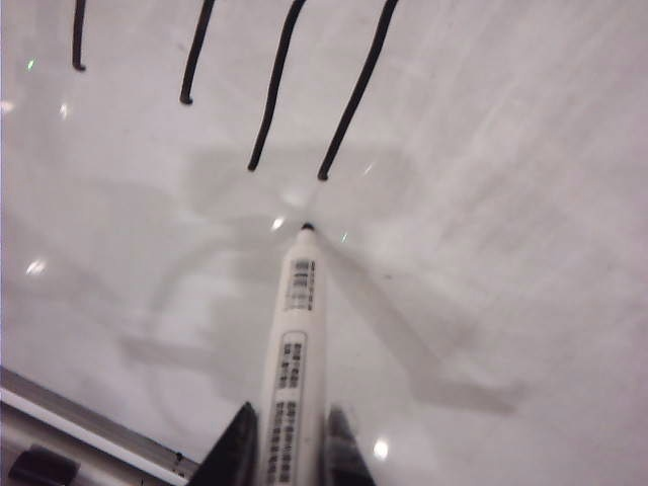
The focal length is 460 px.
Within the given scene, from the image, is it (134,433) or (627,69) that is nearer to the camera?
(627,69)

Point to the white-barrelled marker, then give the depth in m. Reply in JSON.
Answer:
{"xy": [296, 345], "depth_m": 0.112}

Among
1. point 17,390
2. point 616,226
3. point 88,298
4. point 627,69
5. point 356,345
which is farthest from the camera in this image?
point 17,390

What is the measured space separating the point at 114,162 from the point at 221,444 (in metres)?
0.130

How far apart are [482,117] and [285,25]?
0.065m

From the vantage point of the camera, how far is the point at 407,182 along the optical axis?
0.154m

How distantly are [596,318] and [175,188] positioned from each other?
0.162m

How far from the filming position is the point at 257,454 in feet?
0.288

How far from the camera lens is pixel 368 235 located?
6.63 inches

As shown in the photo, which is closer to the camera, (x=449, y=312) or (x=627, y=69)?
(x=627, y=69)

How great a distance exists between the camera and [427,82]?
0.136 meters

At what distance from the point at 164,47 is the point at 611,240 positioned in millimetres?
156

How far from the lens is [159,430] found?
0.269 metres

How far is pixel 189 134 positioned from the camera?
0.162 meters

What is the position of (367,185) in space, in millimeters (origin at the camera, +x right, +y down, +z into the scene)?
(13, -19, 158)

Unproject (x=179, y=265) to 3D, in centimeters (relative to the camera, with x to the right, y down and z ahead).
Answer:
(-6.4, 1.0, 19.6)

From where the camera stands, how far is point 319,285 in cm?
13.9

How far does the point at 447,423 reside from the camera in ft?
0.700
